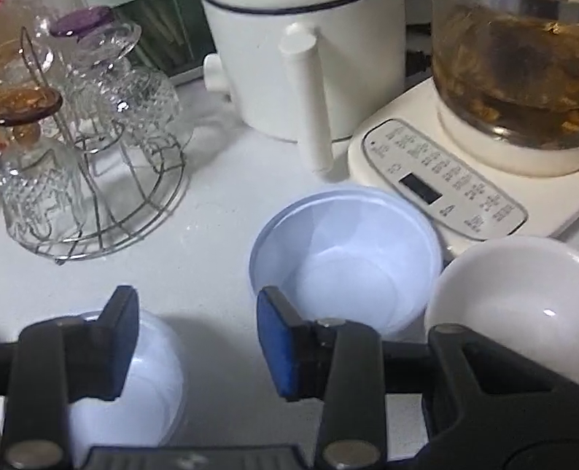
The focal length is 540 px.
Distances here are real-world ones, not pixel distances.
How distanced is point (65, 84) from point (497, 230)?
0.32 m

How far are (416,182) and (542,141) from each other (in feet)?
0.31

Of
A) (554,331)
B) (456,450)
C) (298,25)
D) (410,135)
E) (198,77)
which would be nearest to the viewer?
(456,450)

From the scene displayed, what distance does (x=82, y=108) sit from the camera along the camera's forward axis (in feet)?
1.22

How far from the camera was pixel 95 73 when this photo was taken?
0.38 metres

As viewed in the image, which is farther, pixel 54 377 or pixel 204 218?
pixel 204 218

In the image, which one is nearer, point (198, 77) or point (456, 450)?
point (456, 450)

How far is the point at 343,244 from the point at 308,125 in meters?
0.09

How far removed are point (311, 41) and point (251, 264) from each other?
0.476ft

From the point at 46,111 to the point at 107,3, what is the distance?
0.641 feet

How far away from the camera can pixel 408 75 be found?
0.48 meters

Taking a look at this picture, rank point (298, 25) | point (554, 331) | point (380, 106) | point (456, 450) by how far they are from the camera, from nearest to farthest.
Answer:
point (456, 450), point (554, 331), point (298, 25), point (380, 106)

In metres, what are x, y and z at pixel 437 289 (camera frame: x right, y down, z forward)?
(0.084, 0.032, 0.296)

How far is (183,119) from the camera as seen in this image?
1.685 feet

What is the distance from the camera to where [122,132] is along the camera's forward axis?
395mm

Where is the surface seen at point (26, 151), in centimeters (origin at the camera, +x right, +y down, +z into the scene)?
(-18.6, -5.7, 35.0)

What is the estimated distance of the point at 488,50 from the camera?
1.019 ft

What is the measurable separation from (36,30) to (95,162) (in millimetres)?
152

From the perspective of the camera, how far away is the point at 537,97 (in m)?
0.31

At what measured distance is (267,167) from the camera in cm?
45.2

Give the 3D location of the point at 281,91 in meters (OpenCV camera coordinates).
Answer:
(-0.005, -0.113, 0.418)

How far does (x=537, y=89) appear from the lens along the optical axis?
0.31 m
